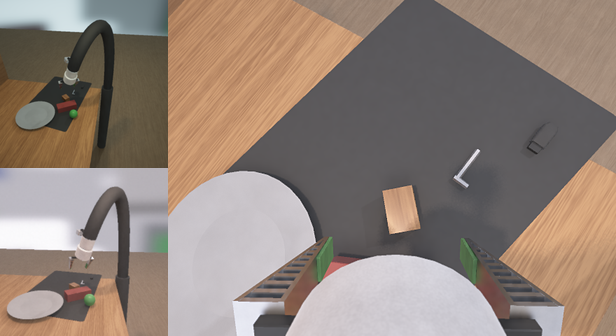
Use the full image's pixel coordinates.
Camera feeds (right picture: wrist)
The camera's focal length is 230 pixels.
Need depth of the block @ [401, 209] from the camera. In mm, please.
~266 mm.
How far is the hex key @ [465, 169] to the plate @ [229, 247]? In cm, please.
~33.3 cm.
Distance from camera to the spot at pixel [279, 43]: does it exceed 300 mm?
Yes.
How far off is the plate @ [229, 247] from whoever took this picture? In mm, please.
~312 mm.
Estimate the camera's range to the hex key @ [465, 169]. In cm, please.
~28.8 cm.
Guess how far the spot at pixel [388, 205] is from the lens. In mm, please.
~269 mm.
